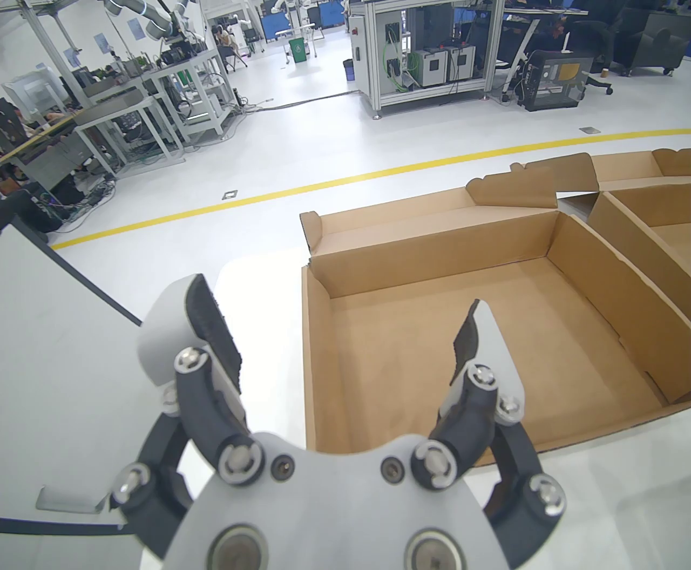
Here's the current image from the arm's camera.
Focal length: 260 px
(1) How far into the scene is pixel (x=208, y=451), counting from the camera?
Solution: 0.07m
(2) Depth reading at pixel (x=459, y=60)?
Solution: 2.31m
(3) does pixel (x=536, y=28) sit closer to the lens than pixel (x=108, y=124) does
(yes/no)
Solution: yes
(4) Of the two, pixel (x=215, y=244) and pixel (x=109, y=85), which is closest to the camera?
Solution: pixel (x=215, y=244)
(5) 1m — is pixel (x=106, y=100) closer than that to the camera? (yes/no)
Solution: no
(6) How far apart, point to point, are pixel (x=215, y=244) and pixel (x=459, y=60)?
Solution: 2.79m
